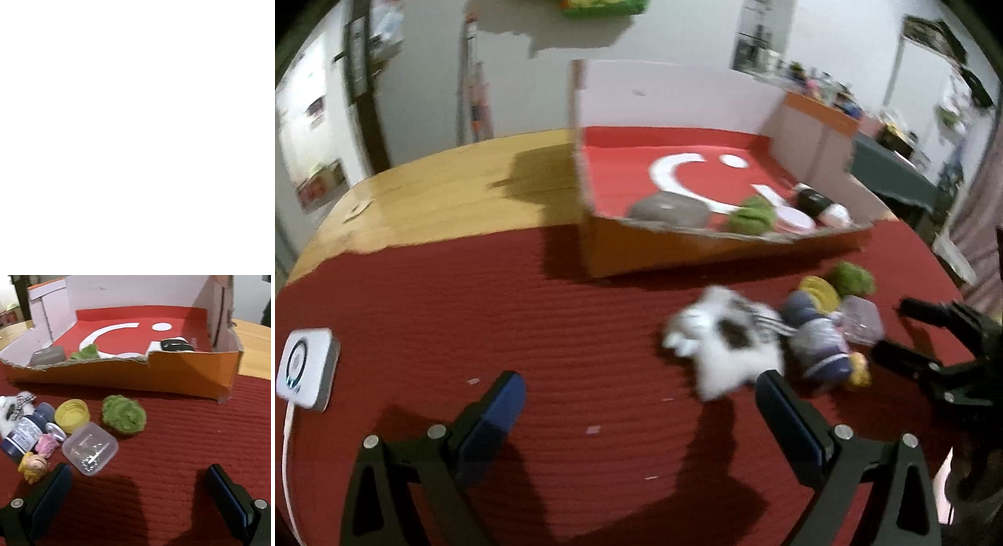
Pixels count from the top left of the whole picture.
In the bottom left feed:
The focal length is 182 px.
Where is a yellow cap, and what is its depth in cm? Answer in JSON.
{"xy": [73, 415], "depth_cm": 15.3}
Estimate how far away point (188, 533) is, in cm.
9.3
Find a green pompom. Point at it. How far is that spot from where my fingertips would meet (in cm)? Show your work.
Where the fingertips would meet: at (139, 470), depth ≈ 12.9 cm
Green pompom: at (124, 416), depth ≈ 13.3 cm
Ahead = object depth - fingertip depth = 13.3 - 12.9 = 0.4 cm
Right of the fingertips ≈ -1.1 cm
Down from the fingertips ≈ -3.9 cm
Distance = √(ahead² + right² + down²) = √(0.4² + (-1.1)² + (-3.9)²) = 4.1 cm
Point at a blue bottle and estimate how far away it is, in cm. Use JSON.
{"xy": [27, 431], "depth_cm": 12.6}
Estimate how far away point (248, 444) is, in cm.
12.9
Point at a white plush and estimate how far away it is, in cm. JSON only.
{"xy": [11, 412], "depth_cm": 14.7}
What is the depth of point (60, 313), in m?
0.276
